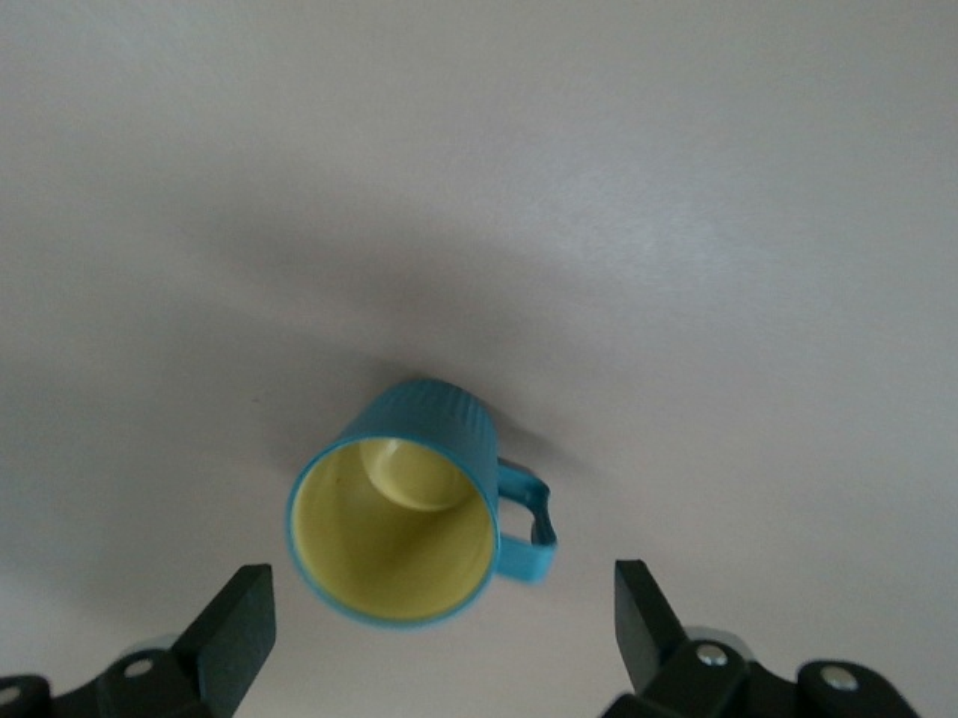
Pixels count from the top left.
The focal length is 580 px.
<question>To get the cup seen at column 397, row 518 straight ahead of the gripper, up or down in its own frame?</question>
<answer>You'd move down.</answer>
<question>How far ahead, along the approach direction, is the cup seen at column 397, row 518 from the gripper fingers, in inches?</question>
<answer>5.1 inches in the pointing direction.</answer>
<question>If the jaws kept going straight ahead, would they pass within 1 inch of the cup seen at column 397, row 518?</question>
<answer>Nope</answer>
